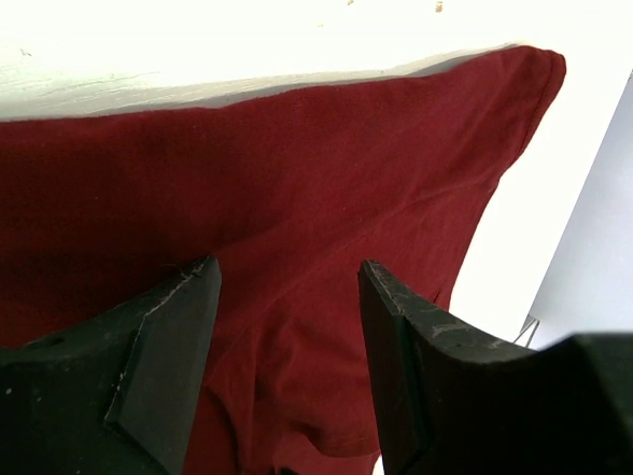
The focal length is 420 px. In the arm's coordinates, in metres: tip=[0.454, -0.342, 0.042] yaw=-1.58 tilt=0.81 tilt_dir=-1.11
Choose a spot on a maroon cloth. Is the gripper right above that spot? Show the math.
Maroon cloth: pixel (300, 184)
Where the gripper would land: (257, 248)
Error right in the image ≈ 0.021 m
Error up in the image ≈ 0.020 m
Image right, in the arm's axes = (cos(yaw), sin(yaw)) = (cos(-1.58), sin(-1.58)) = (-0.009, -1.000)
Image up, in the arm's axes = (-sin(yaw), cos(yaw)) = (1.000, -0.009)
Move = error right * image right + error up * image up = 0.021 * (-0.009, -1.000) + 0.020 * (1.000, -0.009) = (0.020, -0.021) m
Goal = tip + move = (0.454, -0.342) + (0.020, -0.021) = (0.474, -0.363) m
Length of the move = sqrt(0.020^2 + (-0.021)^2) = 0.029 m
Lined up (within 0.02 m)? 0.029 >= 0.02, so no
